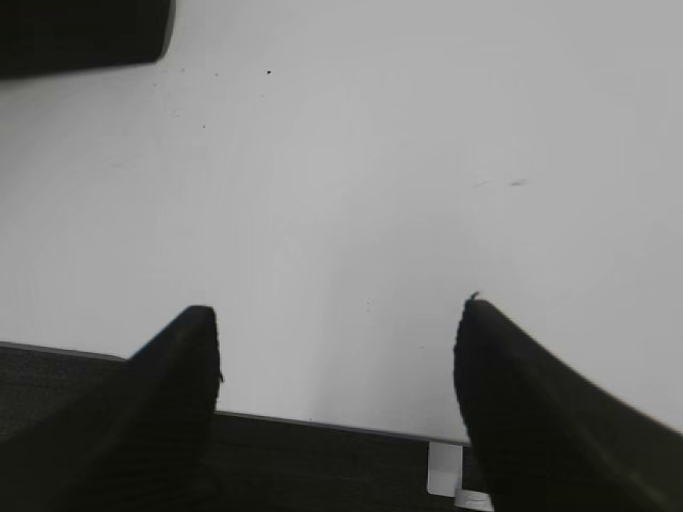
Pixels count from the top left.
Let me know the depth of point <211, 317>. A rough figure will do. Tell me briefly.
113 mm or so.
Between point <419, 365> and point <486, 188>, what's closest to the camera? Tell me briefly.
Going with point <419, 365>.
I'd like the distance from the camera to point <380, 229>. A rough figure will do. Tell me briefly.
That's 335 mm.
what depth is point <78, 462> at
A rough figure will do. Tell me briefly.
About 64 mm from the camera.
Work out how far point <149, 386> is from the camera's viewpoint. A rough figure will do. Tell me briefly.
The depth is 84 mm.
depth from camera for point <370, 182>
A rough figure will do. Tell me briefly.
It's about 352 mm away.
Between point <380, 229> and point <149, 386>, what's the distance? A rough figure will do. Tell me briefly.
Roughly 259 mm.
